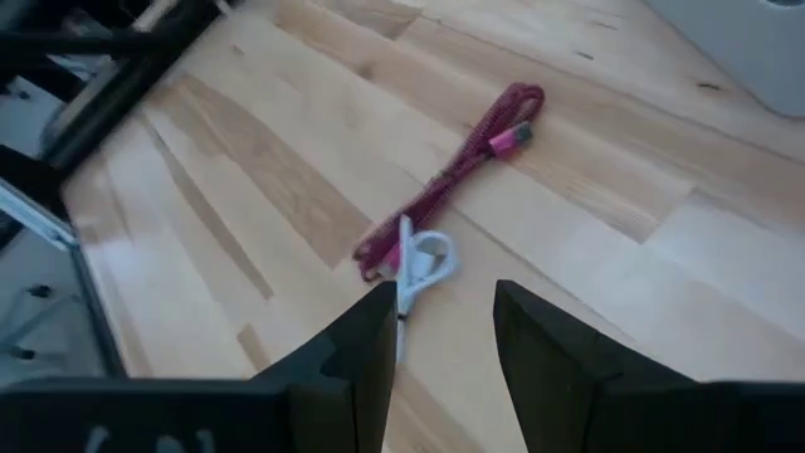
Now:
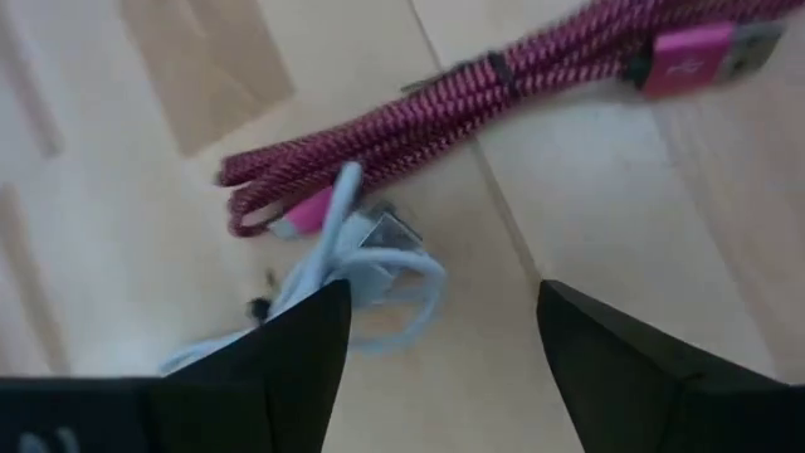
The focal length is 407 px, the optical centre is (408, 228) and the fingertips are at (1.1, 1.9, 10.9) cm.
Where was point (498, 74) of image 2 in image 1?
[445, 175]
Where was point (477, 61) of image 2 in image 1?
[436, 175]
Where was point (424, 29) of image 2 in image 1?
[408, 172]
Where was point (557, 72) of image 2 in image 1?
[465, 165]
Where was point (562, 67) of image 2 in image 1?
[466, 163]
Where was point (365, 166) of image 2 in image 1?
[411, 218]
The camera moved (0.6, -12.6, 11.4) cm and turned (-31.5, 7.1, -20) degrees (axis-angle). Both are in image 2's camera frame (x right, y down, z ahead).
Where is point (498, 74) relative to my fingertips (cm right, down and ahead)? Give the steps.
Same point in image 1: (445, 175)
Lens distortion: small
With the camera's turn undone = (445, 175) rotated by (31.5, -7.1, 20) degrees = (463, -81)
Parallax in y = -81 - 74 = -155 px
Pixels from centre = -81 - 228 = -309 px
Depth = (focal length * move down - pixels from centre * move ahead) / parallax = (407 * (-12.6) - (-309) * 11.4) / (-155) = (-5128.2 - (-3522.6)) / (-155) = -1605.6 / (-155) = 10.4 cm
Right of the camera = (x - centre x) * depth / focal length = (498 - 408) * 10.4 / 407 = 2.3 cm
Down from the camera = (y - centre y) * depth / focal length = (74 - 228) * 10.4 / 407 = -3.9 cm
From the fingertips = (right, down, depth) - fingertips = (2.3, -3.9, 10.4) - (1.1, 1.9, 10.9) = (1.2, -5.8, -0.5) cm
Between the fingers? no
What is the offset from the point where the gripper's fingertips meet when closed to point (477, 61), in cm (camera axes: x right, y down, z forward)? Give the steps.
Same point in image 1: (436, 175)
Lens distortion: small
With the camera's turn undone = (436, 175) rotated by (31.5, -7.1, 20) degrees = (453, -86)
Parallax in y = -86 - 61 = -147 px
Pixels from centre = -86 - 228 = -314 px
Depth = (focal length * move down - pixels from centre * move ahead) / parallax = (407 * (-12.6) - (-314) * 11.4) / (-147) = (-5128.2 - (-3579.6)) / (-147) = -1548.6 / (-147) = 10.5 cm
Right of the camera = (x - centre x) * depth / focal length = (477 - 408) * 10.5 / 407 = 1.8 cm
Down from the camera = (y - centre y) * depth / focal length = (61 - 228) * 10.5 / 407 = -4.3 cm
From the fingertips = (right, down, depth) - fingertips = (1.8, -4.3, 10.5) - (1.1, 1.9, 10.9) = (0.7, -6.2, -0.4) cm
Between the fingers? no
